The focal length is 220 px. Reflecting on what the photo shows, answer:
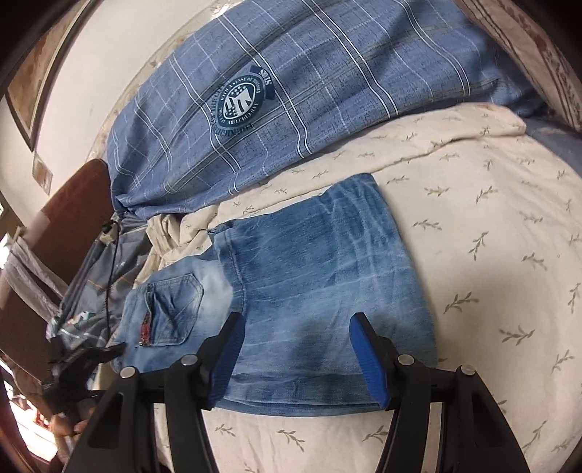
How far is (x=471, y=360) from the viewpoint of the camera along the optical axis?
9.7cm

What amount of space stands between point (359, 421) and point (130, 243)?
63.1 cm

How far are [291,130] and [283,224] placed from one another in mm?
256

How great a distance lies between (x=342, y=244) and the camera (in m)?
0.18

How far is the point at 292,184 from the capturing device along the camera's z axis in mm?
333

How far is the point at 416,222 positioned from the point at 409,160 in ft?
0.35

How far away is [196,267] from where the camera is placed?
0.29 m

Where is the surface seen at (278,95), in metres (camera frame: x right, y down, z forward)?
(-0.031, -0.297, 0.334)

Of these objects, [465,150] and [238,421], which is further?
[465,150]

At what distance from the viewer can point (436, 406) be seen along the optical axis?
94mm

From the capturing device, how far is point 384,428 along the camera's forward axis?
0.10 m

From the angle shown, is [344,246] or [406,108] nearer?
[344,246]

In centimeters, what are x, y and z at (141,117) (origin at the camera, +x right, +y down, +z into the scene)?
(-40.1, -36.2, 39.7)

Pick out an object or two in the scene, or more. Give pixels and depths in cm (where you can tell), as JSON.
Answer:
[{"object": "jeans", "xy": [309, 269], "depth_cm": 19.1}, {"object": "sheet", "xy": [491, 255]}]

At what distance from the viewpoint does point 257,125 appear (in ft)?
1.22

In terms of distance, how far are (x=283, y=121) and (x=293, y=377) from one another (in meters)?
0.40

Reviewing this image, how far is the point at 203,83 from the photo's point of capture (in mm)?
341

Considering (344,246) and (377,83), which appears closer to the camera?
(344,246)
